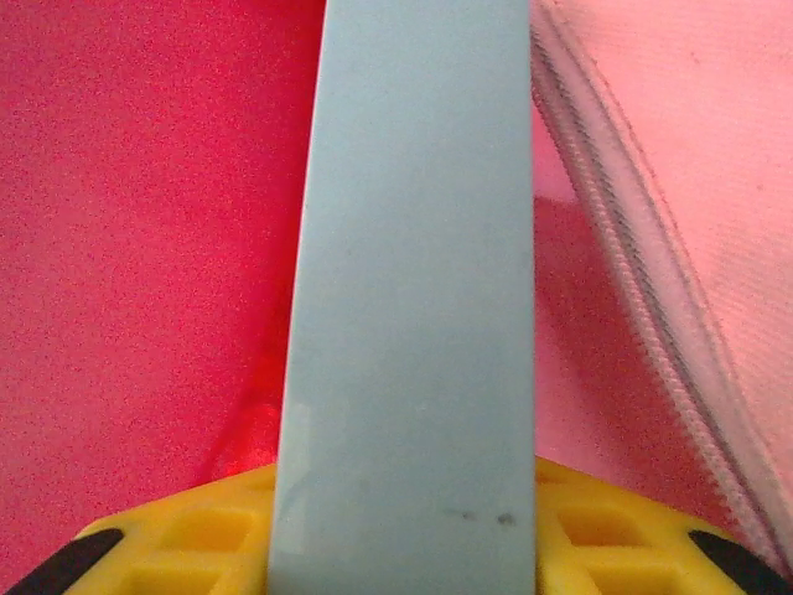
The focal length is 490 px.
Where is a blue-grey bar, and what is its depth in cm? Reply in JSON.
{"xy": [415, 273], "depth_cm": 6.7}
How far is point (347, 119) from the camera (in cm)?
7.3
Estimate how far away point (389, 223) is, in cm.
6.8
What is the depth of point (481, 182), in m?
0.069
